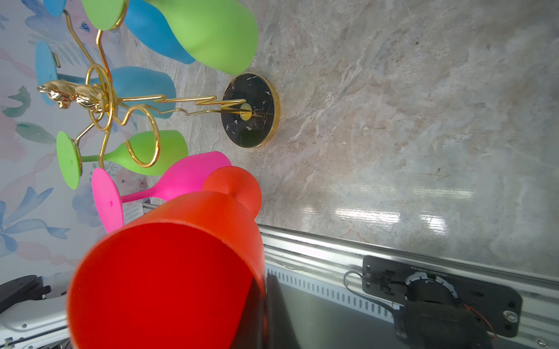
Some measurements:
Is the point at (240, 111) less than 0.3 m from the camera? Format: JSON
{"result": false}

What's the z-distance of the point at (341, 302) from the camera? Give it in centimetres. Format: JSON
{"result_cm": 42}

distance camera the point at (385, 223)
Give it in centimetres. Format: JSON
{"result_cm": 35}

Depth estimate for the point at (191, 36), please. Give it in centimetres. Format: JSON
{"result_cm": 22}

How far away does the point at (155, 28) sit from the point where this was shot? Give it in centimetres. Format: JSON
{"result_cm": 27}

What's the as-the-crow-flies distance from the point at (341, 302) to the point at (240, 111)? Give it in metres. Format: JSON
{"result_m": 0.44}

